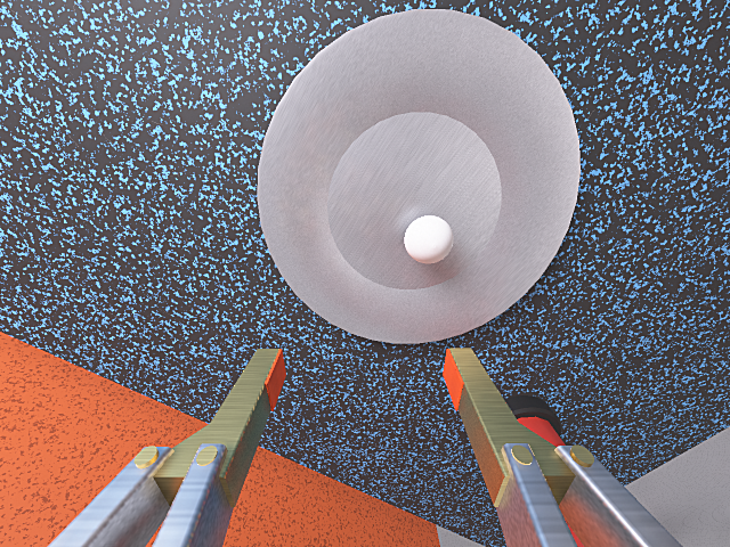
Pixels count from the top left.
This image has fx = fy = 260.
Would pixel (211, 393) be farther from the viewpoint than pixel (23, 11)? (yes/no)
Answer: yes
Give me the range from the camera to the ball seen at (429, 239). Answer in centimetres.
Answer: 19.9 cm
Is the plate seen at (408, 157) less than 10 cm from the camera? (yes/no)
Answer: no
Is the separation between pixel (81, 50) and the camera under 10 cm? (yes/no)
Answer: no
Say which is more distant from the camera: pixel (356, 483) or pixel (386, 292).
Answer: pixel (356, 483)
